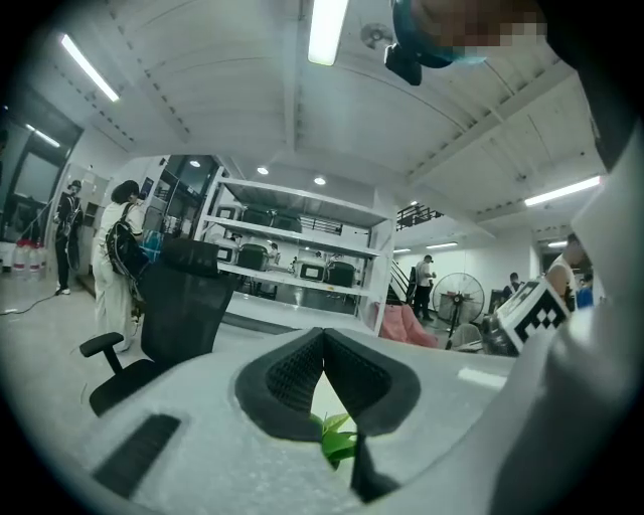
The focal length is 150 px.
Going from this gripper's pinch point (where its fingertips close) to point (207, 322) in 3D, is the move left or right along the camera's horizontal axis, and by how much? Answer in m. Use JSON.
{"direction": "left", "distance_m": 0.562}

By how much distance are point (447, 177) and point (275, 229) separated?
9.030 feet

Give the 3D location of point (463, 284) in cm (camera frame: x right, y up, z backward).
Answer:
(419.0, -89.0, -352.5)

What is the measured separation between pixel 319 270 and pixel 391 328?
122.2 cm

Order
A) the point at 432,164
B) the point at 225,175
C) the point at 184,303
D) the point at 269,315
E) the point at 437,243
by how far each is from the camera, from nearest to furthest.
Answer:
the point at 184,303, the point at 269,315, the point at 432,164, the point at 437,243, the point at 225,175

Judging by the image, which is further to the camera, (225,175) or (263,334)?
(225,175)

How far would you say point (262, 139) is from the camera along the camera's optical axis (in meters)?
1.93

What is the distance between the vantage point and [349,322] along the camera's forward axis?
66.39 inches

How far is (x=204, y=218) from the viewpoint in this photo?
48.86 inches

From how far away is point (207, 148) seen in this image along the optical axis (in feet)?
5.99

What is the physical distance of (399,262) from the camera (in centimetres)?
659.6

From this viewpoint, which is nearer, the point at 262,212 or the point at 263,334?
the point at 262,212

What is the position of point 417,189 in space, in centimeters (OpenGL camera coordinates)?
(167.3, 115.5, -232.3)

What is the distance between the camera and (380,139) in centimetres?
165.6

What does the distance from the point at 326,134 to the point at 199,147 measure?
2.11 meters

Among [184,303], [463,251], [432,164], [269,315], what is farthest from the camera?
[463,251]

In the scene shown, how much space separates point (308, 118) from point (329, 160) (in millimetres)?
716

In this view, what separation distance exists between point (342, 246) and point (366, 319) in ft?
3.31

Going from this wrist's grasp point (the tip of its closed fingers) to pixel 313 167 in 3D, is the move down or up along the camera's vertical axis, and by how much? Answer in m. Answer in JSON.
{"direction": "up", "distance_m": 1.371}

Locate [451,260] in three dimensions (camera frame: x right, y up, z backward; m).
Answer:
(4.307, -0.189, -4.198)

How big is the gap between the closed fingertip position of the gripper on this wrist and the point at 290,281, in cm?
128.4

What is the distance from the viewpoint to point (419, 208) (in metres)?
5.01

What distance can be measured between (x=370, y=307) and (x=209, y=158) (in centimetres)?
751.3

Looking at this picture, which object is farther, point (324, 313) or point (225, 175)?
point (225, 175)

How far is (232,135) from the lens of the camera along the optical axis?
1.80 meters

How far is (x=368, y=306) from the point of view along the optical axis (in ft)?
6.15

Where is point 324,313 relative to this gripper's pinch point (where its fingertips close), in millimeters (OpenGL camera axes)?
(13, -700, -1747)
